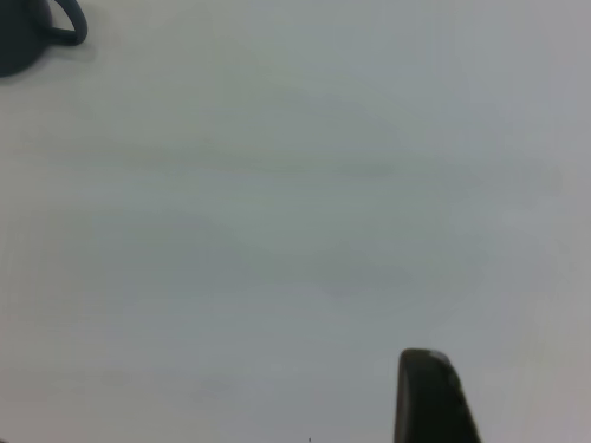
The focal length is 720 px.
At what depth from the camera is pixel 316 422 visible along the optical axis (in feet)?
1.524

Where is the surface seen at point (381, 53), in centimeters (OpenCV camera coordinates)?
(7.1, -13.9, 59.7)

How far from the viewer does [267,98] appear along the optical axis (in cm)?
57.4

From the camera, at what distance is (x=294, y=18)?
0.612 meters

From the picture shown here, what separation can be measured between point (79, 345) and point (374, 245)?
0.706 ft

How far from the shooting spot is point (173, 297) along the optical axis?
0.498 m

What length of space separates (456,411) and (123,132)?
488 millimetres

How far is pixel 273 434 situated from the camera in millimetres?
461

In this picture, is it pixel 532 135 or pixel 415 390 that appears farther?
pixel 532 135

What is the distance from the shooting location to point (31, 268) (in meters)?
0.504

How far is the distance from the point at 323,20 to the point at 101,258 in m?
0.275

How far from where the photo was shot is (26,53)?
562mm

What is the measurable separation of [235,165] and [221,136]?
1.15 inches

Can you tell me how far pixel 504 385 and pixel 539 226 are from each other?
12.3cm

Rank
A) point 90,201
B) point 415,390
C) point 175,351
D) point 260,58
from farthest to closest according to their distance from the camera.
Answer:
point 260,58, point 90,201, point 175,351, point 415,390

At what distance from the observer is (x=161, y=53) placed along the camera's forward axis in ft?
1.941

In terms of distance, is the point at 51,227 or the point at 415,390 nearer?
the point at 415,390

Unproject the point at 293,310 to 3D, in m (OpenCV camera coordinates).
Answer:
(-0.001, 0.061, 0.496)

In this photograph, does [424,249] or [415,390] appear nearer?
[415,390]

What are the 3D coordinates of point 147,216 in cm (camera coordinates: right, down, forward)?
(-10.9, -0.3, 52.5)

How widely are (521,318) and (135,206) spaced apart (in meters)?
0.284

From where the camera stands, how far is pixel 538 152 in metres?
0.557

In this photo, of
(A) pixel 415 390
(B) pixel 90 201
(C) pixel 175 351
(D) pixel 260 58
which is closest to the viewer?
(A) pixel 415 390
